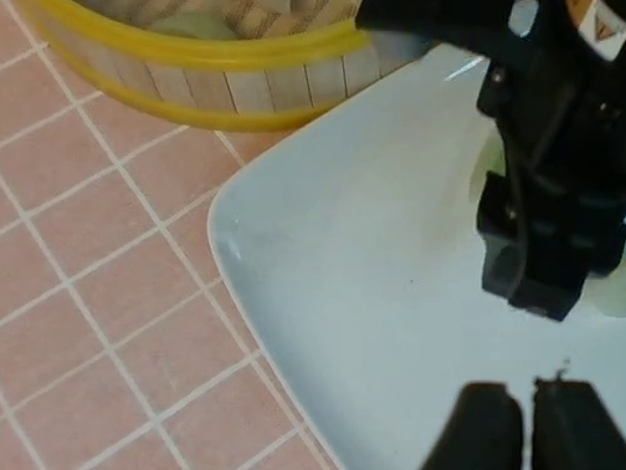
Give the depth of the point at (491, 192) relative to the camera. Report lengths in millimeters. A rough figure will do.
393 mm
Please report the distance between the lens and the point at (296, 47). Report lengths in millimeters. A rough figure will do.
495 mm
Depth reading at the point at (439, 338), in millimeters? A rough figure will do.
504 mm
